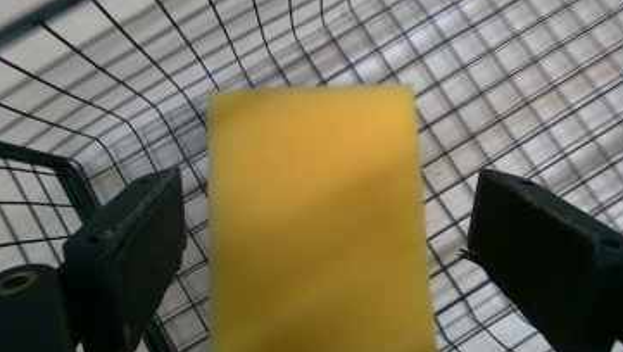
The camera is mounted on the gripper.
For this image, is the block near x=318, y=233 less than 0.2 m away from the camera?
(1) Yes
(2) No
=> (1) Yes
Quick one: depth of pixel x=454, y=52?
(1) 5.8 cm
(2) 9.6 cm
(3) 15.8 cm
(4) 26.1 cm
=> (3) 15.8 cm
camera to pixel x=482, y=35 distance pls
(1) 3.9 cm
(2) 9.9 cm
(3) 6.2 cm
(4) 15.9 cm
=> (4) 15.9 cm
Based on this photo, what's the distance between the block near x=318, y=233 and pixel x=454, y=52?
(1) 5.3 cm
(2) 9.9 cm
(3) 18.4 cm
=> (2) 9.9 cm
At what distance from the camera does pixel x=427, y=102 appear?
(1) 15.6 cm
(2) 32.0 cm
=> (1) 15.6 cm
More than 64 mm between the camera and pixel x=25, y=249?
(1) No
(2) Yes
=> (2) Yes
